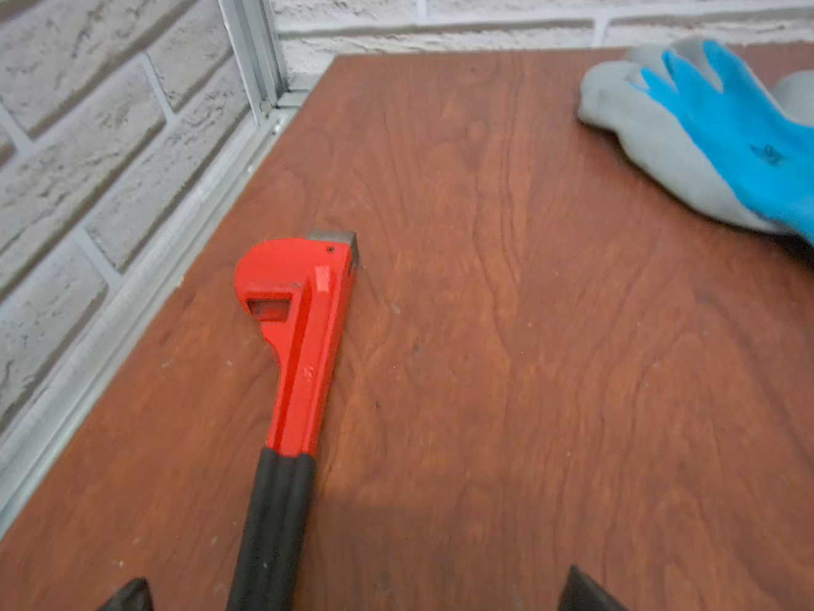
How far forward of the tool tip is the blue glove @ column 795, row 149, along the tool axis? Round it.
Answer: It's 17 cm.
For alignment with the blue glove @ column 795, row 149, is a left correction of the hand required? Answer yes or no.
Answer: No
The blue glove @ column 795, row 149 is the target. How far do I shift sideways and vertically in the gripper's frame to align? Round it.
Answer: It's 22 cm to the right and 8 cm up.
